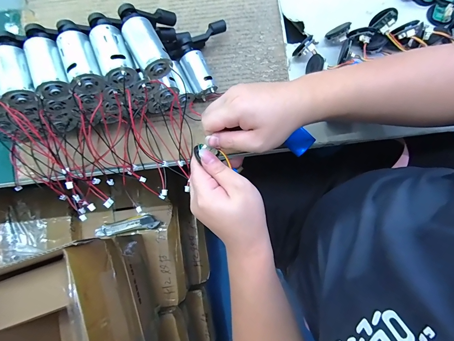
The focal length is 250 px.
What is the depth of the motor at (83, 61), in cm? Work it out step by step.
Opposite edges: (63, 19), (91, 94)
Actual size across the view: about 8.9 cm
Size in the image = sqrt((91 - 63)^2 + (94 - 19)^2) = 80 px
Depth = focal length * actual size / size in the image = 250 * 8.9 / 80 = 27.8 cm
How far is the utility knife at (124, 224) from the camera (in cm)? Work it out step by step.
Opposite edges: (94, 233), (161, 221)
Actual size across the view: about 16.4 cm
Size in the image = sqrt((161 - 94)^2 + (233 - 221)^2) = 68 px
Depth = focal length * actual size / size in the image = 250 * 16.4 / 68 = 60.3 cm
